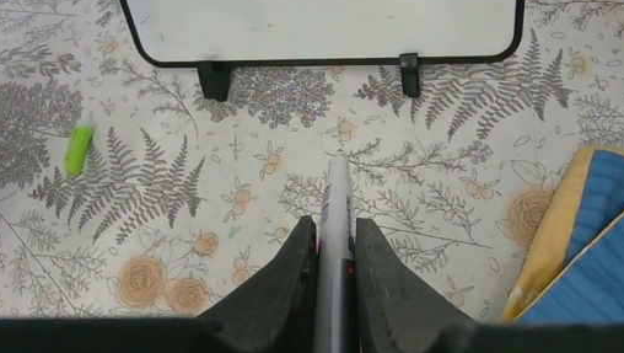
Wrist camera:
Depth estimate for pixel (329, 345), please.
0.095m
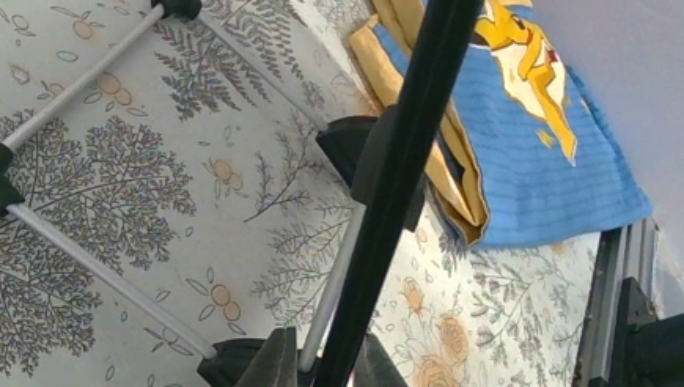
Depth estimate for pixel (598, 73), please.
0.797m
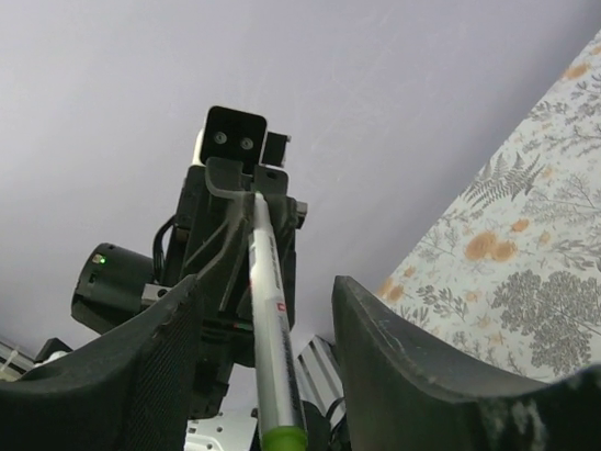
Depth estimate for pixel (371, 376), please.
0.095m
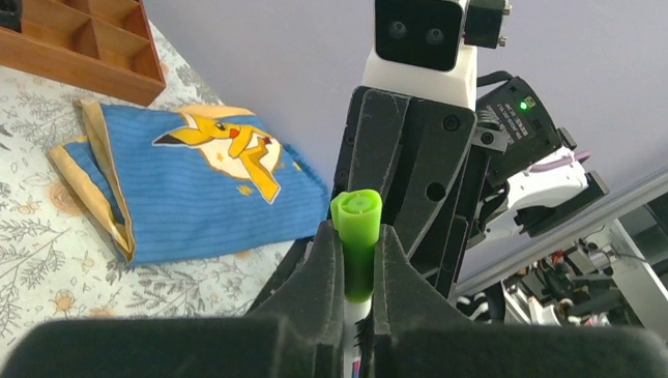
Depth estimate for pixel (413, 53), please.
0.214m
